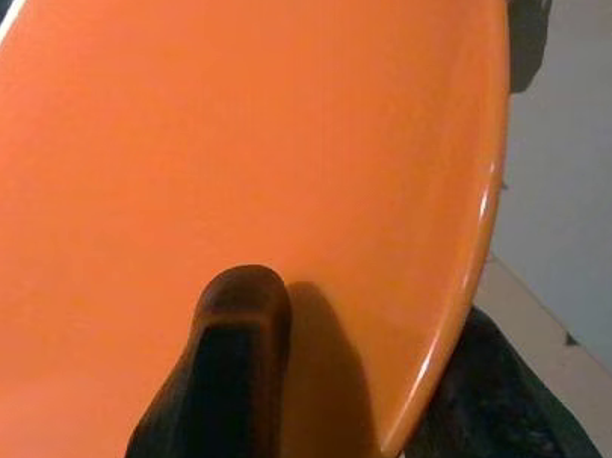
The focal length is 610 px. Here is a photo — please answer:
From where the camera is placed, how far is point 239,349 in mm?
70

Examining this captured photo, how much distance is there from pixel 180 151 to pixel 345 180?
54 millimetres

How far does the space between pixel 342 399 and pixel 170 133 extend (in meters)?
0.093

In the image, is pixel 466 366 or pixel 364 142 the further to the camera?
pixel 364 142

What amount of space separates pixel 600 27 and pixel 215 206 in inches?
12.65

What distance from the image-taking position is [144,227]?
14.7 centimetres

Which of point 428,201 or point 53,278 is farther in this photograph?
point 53,278

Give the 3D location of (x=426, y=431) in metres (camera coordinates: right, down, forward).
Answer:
(0.015, 0.025, 0.074)

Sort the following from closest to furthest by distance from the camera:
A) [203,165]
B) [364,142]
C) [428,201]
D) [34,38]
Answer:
[428,201], [364,142], [203,165], [34,38]

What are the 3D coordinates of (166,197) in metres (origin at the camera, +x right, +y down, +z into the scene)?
(-0.033, -0.008, 0.145)

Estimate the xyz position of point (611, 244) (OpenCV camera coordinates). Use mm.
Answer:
(249, 12, 506)

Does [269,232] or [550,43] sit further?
[550,43]

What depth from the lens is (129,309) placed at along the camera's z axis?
140 mm

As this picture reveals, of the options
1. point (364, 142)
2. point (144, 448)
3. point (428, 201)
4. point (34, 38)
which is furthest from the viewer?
point (34, 38)

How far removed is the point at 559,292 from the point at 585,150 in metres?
0.195

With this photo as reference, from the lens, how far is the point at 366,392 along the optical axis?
8.0 centimetres

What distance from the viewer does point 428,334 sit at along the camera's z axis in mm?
74

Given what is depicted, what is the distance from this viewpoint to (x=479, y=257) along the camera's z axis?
2.91 inches

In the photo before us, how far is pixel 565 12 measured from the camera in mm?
366

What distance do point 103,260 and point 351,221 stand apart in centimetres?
7.9

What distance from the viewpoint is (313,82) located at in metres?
0.124

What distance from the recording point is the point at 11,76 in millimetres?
228

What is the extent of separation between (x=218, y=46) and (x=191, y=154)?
0.093 ft
